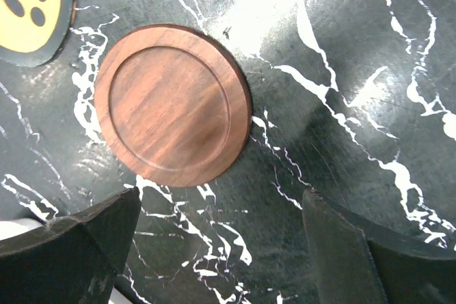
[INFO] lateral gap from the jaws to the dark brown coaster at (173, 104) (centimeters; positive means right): -2.5
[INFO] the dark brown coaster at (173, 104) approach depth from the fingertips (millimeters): 45
